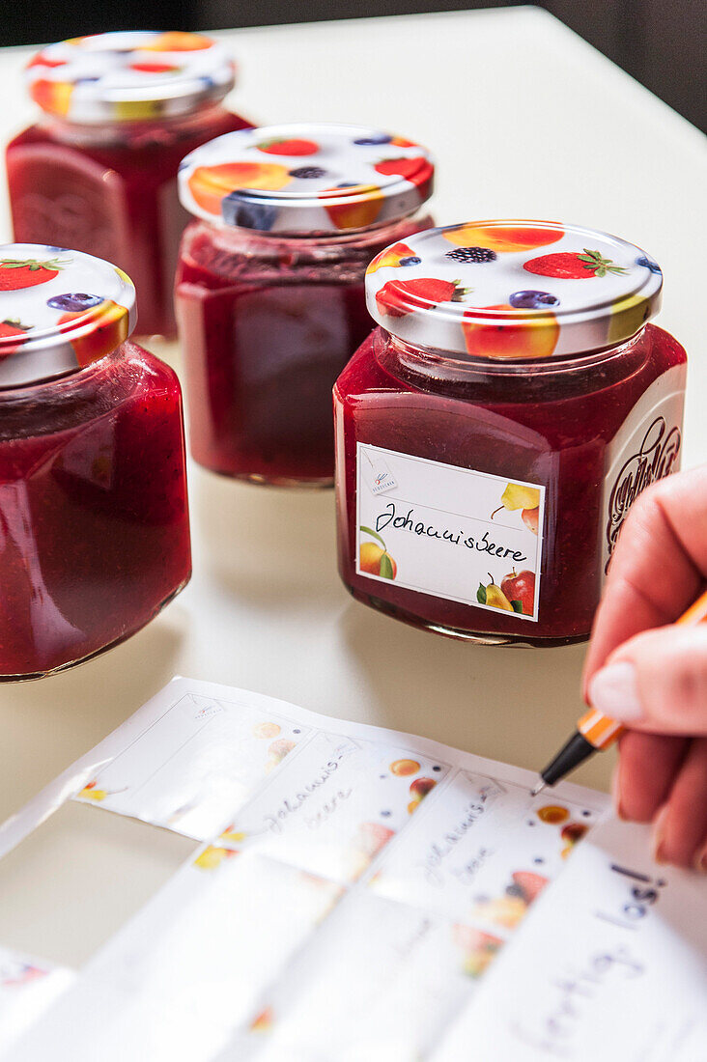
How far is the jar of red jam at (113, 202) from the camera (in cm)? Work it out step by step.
Edge pixels: (139, 32), (139, 334)
Actual size: about 8.3 cm
Apparent size = 334 - 32 = 302 px
Focal length: about 2570 px
Distance = focal length * actual size / apparent size = 2570 * 8.3 / 302 = 70.6 cm
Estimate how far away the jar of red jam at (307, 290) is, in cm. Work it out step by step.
Edge pixels: (303, 124), (303, 486)
Actual size: about 8.9 cm
Apparent size = 486 - 124 = 362 px
Distance = focal length * actual size / apparent size = 2570 * 8.9 / 362 = 63.2 cm
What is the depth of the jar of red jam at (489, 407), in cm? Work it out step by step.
Edge pixels: (510, 220), (510, 645)
Actual size: about 9.4 cm
Apparent size = 645 - 220 = 425 px
Distance = focal length * actual size / apparent size = 2570 * 9.4 / 425 = 56.8 cm
